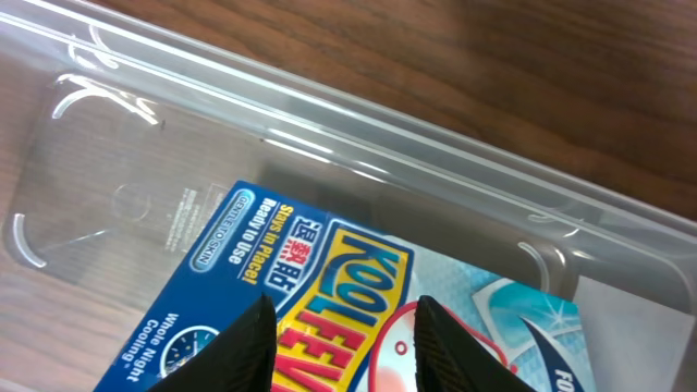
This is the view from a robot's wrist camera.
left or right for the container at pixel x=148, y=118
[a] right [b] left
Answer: [b]
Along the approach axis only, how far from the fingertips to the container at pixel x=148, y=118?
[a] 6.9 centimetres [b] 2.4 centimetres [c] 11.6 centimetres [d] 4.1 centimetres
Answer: [c]
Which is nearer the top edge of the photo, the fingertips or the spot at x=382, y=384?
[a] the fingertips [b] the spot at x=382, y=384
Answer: [a]
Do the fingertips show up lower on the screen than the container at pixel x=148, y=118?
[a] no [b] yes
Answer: [b]
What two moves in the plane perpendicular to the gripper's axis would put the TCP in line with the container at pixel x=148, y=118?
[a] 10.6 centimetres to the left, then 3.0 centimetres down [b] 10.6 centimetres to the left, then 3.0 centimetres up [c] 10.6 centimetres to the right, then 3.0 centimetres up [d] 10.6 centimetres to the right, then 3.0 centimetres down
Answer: [b]
